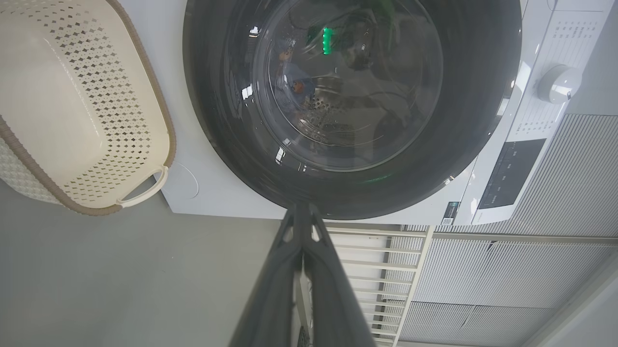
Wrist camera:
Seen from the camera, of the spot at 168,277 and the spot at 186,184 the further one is the spot at 168,277.
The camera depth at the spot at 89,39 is 34.7 cm.
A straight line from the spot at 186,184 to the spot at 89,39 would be 30.7 cm long.
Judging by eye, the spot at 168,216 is 63.0 cm from the camera.
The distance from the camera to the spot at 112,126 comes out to 43.0 cm.
